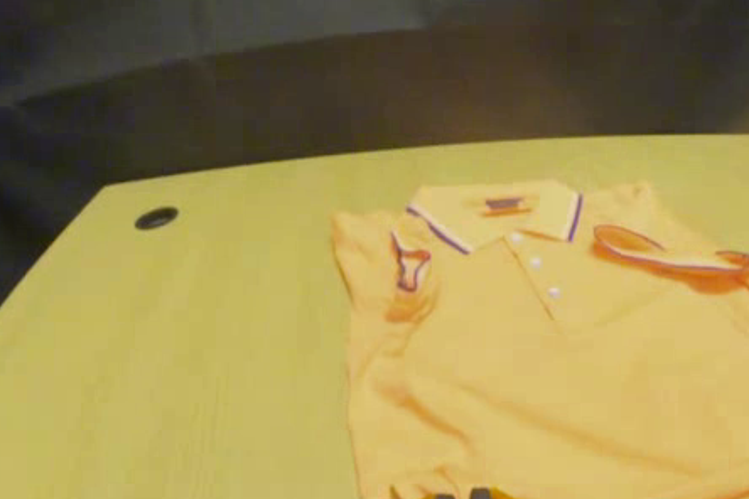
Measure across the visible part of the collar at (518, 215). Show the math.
Real size ~ 15.9 cm
Opposite edges: (423, 220), (579, 212)
Size in the image = sqrt((579 - 423)**2 + (220 - 212)**2) = 156 px
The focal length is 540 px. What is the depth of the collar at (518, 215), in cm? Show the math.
Distance from the camera = focal length * real size / size in the image = 540 * 15.9 / 156 = 55.0 cm
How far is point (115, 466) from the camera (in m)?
0.277
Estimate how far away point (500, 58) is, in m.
0.717
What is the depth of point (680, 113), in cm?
76.5
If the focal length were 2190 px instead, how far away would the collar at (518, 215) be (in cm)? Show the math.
Distance from the camera = focal length * real size / size in the image = 2190 * 15.9 / 156 = 223.2 cm
